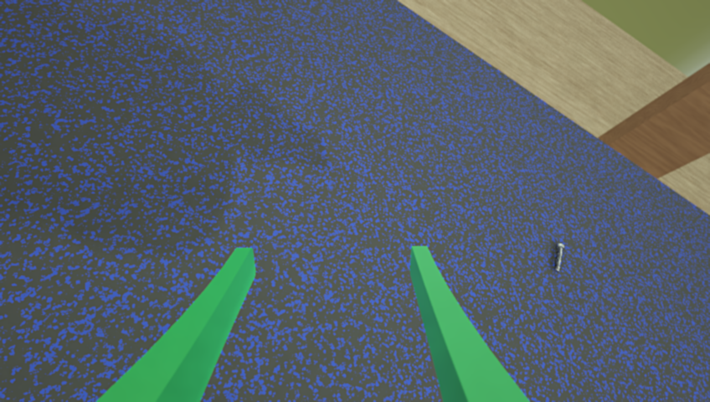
finger-to-bolt gap - 23 cm
hand move to the surface at [178, 276] - 8 cm left, then 2 cm down, then 2 cm forward
measured fingertip distance to the surface at [163, 257] - 10 cm
